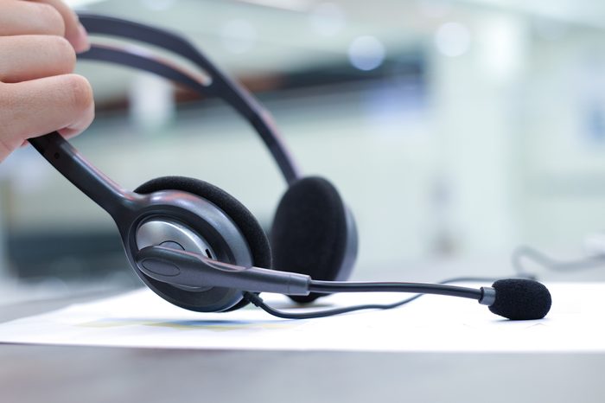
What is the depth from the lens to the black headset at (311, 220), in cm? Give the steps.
Edges: (84, 13), (530, 318)
Physical span across the line of sight: about 20.0 cm
Span in pixels = sqrt((530 - 84)^2 + (318 - 13)^2) = 540 px
Focal length: about 1880 px
Distance from the camera = focal length * physical span / span in pixels = 1880 * 20.0 / 540 = 69.6 cm
